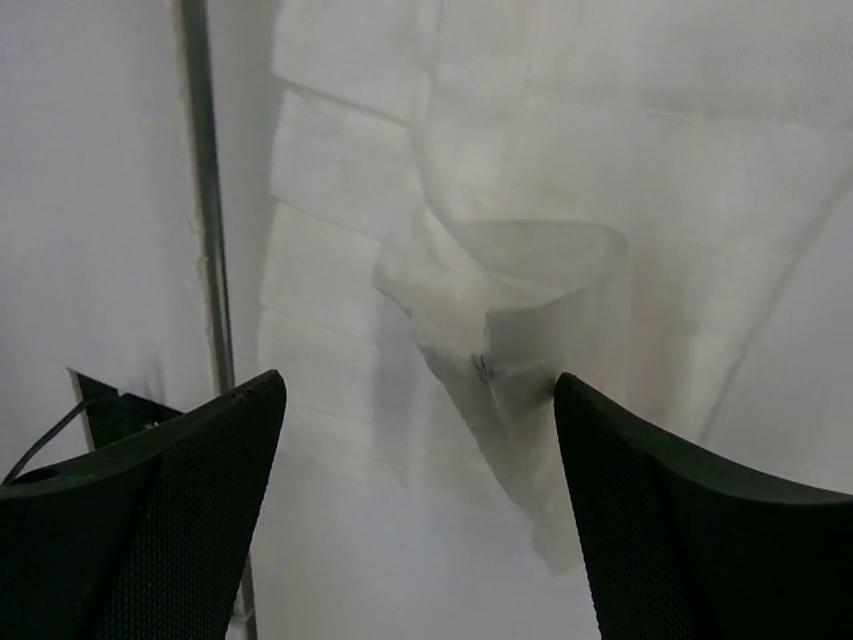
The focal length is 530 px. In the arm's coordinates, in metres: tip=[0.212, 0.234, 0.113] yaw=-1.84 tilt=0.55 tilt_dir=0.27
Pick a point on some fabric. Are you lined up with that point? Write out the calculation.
Fabric: at (680, 127)
Where the gripper would land: (488, 282)
Error right in the picture ≈ 0.068 m
Error up in the picture ≈ 0.064 m
Picture right, in the arm's axes = (cos(yaw), sin(yaw)) = (cos(-1.84), sin(-1.84)) = (-0.266, -0.964)
Picture up, in the arm's axes = (-sin(yaw), cos(yaw)) = (0.964, -0.266)
Move = error right * picture right + error up * picture up = 0.068 * (-0.266, -0.964) + 0.064 * (0.964, -0.266) = (0.044, -0.083) m
New position = tip + move = (0.212, 0.234) + (0.044, -0.083) = (0.256, 0.151) m
Length of the move = sqrt(0.044^2 + (-0.083)^2) = 0.094 m
Lined up (within 0.02 m)? 0.094 >= 0.02, so no
